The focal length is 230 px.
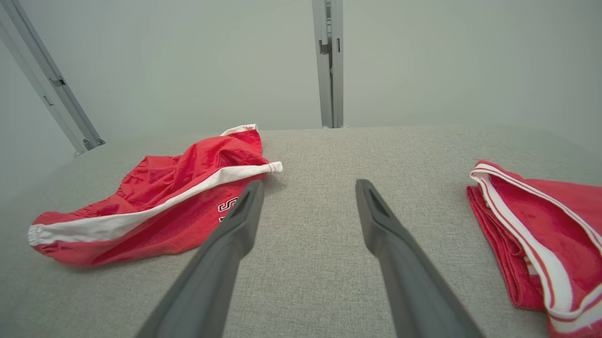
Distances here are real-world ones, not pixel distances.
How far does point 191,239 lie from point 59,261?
0.146 m

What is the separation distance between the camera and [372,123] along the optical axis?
75.2 cm

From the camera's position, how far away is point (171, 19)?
0.679m

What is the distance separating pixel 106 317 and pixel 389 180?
1.125 feet

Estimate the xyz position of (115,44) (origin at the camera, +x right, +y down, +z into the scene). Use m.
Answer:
(-0.619, -0.416, 0.749)

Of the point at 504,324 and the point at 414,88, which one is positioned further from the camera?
the point at 414,88

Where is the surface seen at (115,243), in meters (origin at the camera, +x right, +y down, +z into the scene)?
(-0.189, 0.077, 0.231)

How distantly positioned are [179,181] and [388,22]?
625 millimetres

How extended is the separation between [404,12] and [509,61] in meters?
0.307

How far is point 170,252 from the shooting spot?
24.9 cm

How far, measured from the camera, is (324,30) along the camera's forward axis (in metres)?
0.633

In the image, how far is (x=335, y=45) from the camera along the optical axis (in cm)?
64.8

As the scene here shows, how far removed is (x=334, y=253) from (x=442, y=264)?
98mm

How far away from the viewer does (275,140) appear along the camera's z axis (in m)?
0.455

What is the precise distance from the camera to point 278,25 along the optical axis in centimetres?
64.3

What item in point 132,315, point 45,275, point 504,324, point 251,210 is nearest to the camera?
point 251,210

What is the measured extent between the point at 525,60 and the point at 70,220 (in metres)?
0.966

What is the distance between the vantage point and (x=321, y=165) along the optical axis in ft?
1.161

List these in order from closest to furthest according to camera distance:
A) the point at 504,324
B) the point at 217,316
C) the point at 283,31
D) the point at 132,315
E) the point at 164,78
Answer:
1. the point at 217,316
2. the point at 504,324
3. the point at 132,315
4. the point at 283,31
5. the point at 164,78

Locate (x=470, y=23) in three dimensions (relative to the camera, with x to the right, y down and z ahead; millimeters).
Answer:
(423, -361, 556)

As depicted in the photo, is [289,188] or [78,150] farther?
[78,150]

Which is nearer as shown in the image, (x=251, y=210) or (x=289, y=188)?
(x=251, y=210)

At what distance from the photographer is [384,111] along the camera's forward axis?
0.725m
